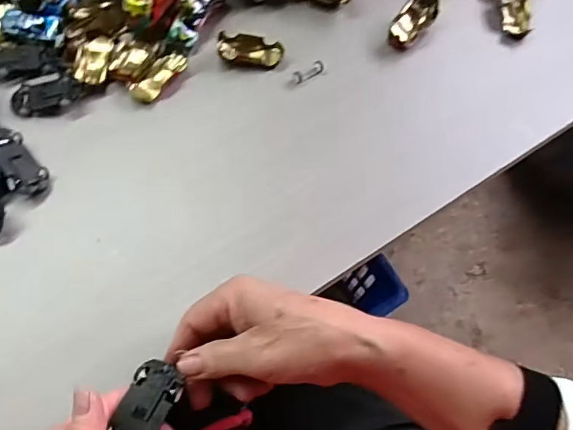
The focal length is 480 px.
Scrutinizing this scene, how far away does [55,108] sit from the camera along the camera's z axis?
0.42m

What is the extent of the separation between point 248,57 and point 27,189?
0.774 ft

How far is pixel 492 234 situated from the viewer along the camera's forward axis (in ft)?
4.23

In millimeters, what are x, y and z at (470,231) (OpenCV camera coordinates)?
(462, 46, 1267)

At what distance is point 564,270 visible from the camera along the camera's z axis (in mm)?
1299

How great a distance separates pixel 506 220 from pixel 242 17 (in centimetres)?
104.8

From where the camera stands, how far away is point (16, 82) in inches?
16.78

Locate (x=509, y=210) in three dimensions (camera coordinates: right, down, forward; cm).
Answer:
(58.8, -0.7, 133.8)

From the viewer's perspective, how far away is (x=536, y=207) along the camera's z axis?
1.36m

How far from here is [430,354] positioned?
0.897 feet

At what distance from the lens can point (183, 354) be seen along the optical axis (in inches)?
11.52

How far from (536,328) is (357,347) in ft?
3.37

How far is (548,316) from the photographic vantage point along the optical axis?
118.8 centimetres

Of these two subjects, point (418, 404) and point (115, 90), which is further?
point (115, 90)

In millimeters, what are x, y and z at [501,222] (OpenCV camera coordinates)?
(553, 22, 1309)

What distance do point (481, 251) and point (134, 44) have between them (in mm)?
1054

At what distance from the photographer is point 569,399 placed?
0.27m

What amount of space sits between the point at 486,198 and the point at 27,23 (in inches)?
45.37

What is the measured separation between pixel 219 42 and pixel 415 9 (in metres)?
0.20

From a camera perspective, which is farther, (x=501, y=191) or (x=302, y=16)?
(x=501, y=191)

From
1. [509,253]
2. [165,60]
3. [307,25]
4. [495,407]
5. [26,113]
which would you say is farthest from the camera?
[509,253]

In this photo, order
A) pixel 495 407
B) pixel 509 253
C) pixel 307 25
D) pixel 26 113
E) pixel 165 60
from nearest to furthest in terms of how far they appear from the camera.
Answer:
pixel 495 407, pixel 26 113, pixel 165 60, pixel 307 25, pixel 509 253

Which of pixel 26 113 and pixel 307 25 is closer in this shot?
pixel 26 113
